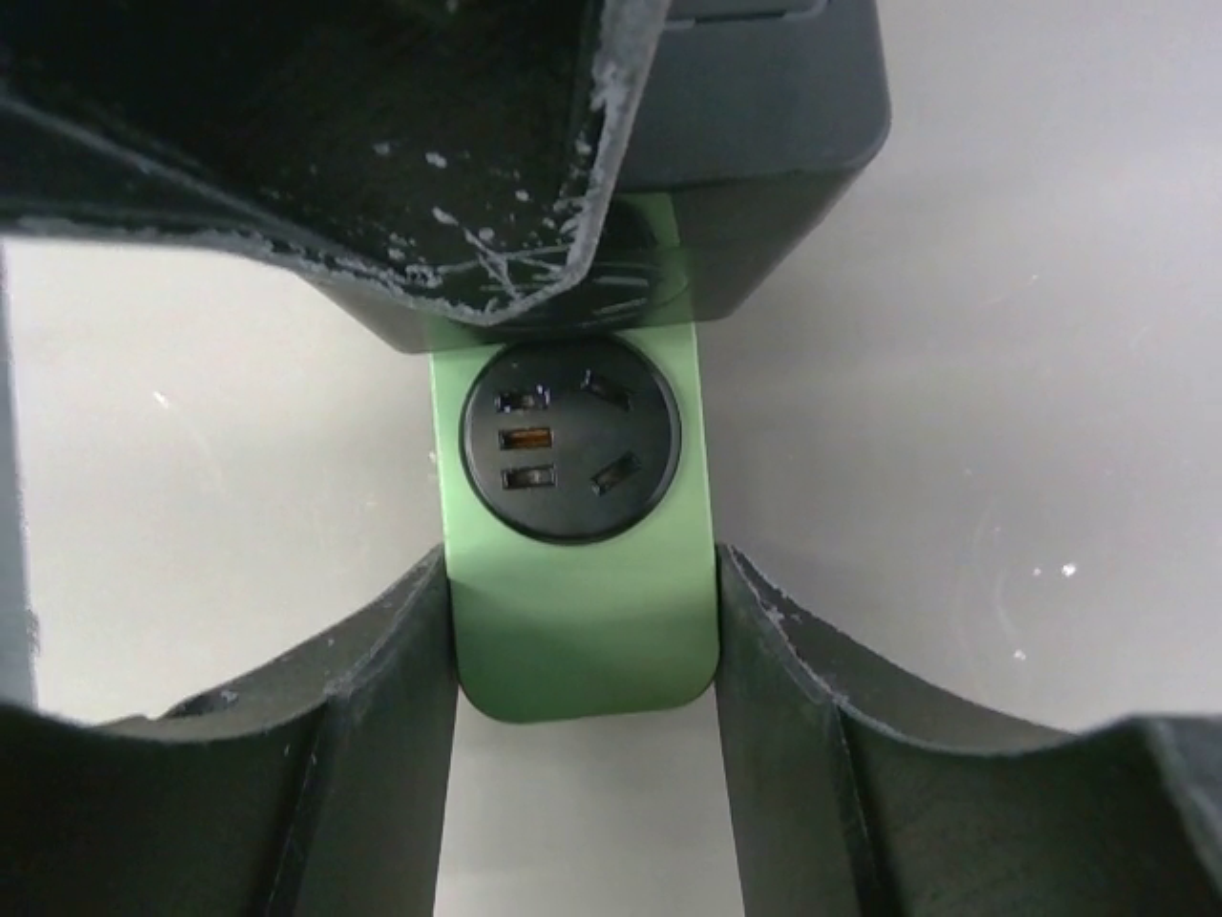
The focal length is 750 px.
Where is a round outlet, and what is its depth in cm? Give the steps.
Pixel: (569, 421)
Edges: (463, 441), (680, 441)
Apparent span = 680 - 463 = 217 px
Actual span ≈ 3.6 cm
Depth = focal length * actual span / apparent span = 750 * 3.6 / 217 = 12.4 cm
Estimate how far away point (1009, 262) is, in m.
0.162
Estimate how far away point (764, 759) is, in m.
0.104
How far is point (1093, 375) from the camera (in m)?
0.161
